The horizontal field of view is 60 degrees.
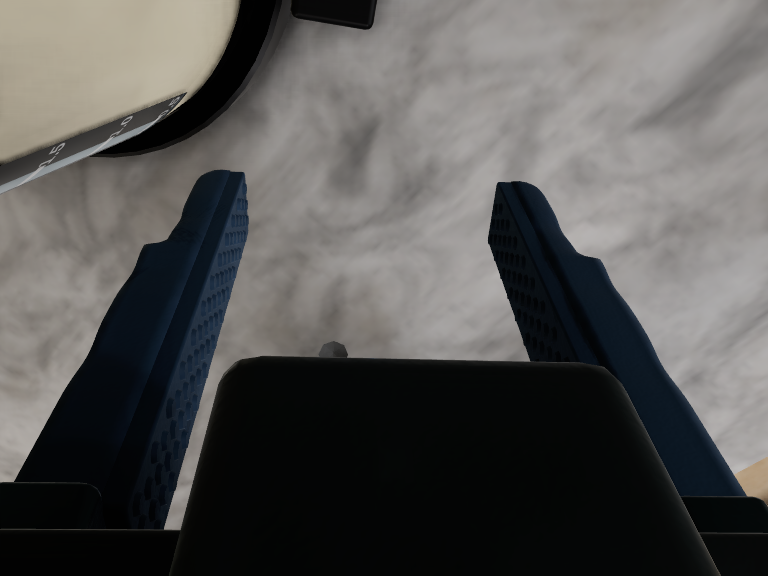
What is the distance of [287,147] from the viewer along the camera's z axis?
297 mm

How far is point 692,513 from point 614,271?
242mm

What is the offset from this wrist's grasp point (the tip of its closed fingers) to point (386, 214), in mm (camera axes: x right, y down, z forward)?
(4, -14, 140)

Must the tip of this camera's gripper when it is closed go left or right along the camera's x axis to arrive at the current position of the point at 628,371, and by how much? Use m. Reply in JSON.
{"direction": "right", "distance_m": 0.041}

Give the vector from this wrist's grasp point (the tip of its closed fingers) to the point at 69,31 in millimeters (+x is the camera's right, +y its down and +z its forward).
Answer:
(-68, -38, -16)

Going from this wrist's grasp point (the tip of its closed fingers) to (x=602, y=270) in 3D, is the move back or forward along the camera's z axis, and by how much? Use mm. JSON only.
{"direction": "back", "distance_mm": 38}

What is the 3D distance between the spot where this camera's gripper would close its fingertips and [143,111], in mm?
93

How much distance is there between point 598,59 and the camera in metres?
0.26

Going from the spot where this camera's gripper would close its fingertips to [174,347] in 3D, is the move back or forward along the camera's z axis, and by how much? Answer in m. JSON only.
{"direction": "back", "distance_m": 0.065}

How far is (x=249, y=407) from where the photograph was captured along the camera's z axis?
0.05 metres

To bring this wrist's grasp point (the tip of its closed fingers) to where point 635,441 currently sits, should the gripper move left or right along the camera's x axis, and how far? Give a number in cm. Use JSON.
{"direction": "right", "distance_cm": 2.0}

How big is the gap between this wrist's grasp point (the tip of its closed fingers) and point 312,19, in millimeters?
104

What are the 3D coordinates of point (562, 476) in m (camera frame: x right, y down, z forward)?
(0.011, 0.012, 0.042)

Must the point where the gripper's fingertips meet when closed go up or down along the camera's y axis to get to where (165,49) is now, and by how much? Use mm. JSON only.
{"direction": "up", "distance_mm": 50}

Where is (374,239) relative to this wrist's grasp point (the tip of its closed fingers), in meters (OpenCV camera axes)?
(-0.001, -0.003, 0.148)

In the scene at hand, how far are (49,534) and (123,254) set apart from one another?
11.74 inches

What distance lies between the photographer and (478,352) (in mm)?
341

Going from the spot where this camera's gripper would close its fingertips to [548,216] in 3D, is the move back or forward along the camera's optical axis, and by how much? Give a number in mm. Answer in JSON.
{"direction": "back", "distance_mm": 19}

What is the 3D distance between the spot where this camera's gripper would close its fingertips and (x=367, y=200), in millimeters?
139

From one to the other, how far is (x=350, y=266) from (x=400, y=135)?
71mm
